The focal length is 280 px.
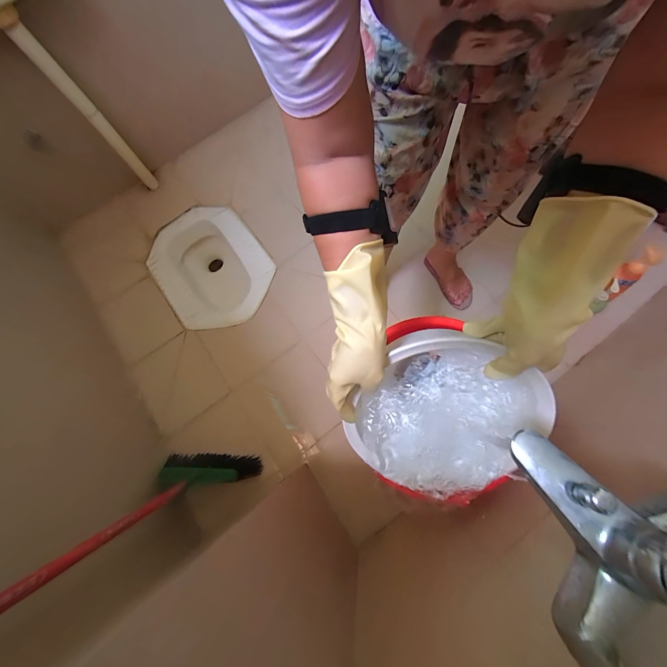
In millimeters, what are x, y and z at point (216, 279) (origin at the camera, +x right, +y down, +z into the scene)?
(-551, -253, 1339)

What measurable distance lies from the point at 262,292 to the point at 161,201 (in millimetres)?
731

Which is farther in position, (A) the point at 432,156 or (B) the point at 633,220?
(A) the point at 432,156

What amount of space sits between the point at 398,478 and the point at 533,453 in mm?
281

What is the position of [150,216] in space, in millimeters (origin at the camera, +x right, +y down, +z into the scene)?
(-813, -517, 1261)

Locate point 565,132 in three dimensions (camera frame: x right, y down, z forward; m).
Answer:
(0.398, -0.346, 0.489)

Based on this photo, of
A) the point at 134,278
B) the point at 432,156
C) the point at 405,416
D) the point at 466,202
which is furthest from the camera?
the point at 134,278

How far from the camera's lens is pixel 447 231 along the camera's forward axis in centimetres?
79.2

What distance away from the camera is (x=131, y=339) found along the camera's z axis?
128.8 centimetres

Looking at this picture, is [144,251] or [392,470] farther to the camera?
[144,251]

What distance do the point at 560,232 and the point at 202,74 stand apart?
1.919m

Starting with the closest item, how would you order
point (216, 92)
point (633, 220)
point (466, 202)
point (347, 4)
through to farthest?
point (347, 4)
point (633, 220)
point (466, 202)
point (216, 92)

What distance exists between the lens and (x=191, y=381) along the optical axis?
986mm

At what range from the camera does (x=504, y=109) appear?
0.477 m

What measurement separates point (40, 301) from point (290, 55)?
4.297ft

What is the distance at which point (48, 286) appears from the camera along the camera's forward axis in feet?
3.351

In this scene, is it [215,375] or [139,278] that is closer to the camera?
[215,375]

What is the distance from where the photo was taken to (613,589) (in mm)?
223

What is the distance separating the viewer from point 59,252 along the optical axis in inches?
38.83

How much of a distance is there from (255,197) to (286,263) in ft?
1.317

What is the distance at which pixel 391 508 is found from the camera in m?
0.833

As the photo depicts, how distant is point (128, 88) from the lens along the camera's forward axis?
1126 mm

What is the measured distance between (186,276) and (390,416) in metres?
1.112
